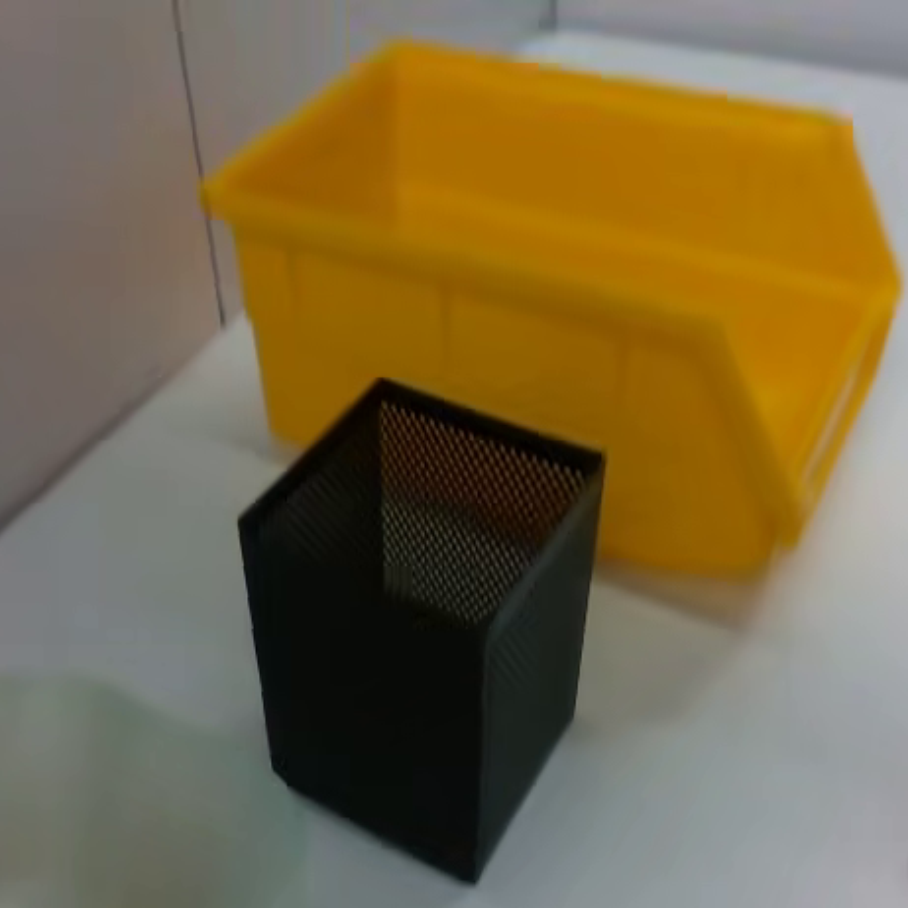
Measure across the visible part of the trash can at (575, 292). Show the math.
Real size ≈ 25.5 cm
Edges: (208, 178), (871, 385)
Size in the image = √((871 - 208)² + (385 - 178)²) = 695 px
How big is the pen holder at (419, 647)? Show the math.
Real size ≈ 12.8 cm
Edges: (339, 814), (475, 412)
Size in the image = √((475 - 339)² + (814 - 412)²) = 424 px
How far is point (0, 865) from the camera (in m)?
0.346
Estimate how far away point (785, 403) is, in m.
0.464
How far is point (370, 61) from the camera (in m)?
0.482
